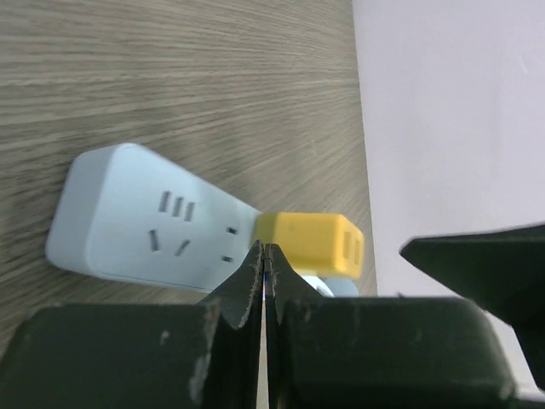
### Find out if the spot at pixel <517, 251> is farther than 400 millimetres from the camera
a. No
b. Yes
a

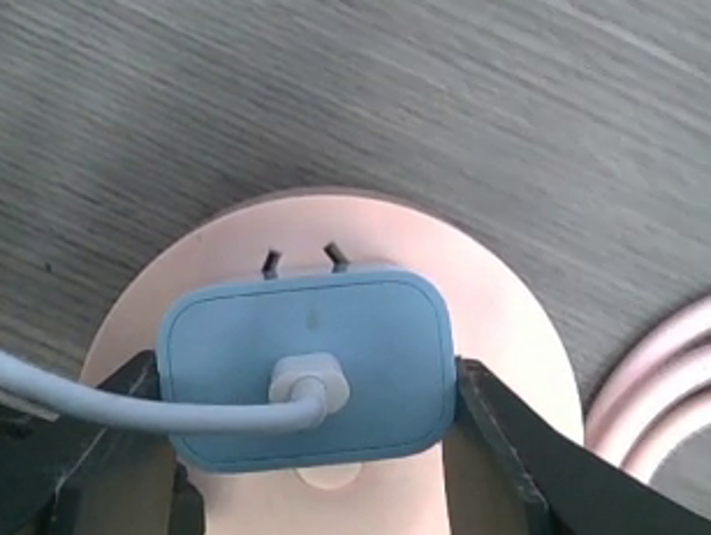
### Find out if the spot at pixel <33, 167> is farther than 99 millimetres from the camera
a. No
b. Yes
b

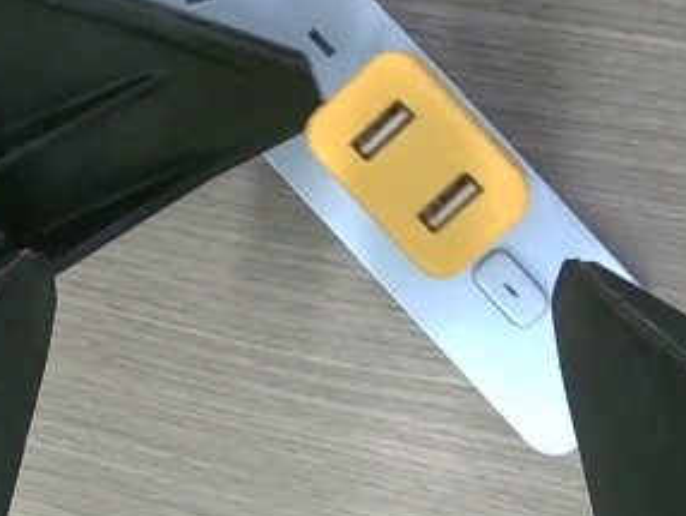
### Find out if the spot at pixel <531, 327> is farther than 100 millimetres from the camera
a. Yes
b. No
a

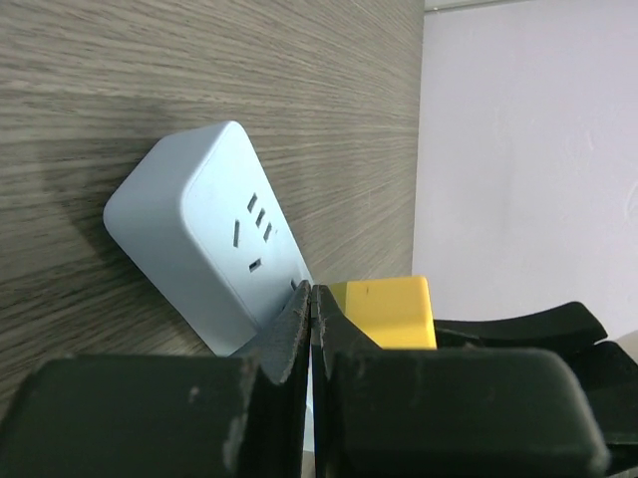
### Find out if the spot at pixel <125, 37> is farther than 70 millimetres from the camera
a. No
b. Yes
b

